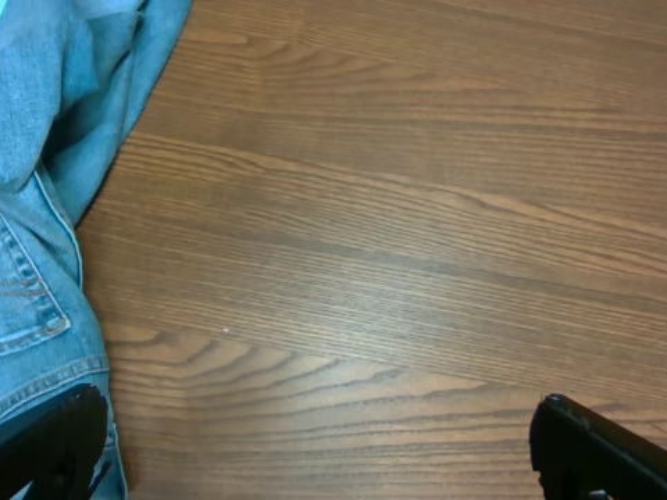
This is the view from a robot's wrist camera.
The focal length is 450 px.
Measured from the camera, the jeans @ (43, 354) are 281 mm away.
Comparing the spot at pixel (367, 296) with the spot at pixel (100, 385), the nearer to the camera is the spot at pixel (100, 385).
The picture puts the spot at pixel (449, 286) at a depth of 374 mm.
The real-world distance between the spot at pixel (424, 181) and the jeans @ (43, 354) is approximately 318 mm.
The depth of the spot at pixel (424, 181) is 402 mm.
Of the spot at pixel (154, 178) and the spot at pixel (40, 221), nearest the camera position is the spot at pixel (40, 221).
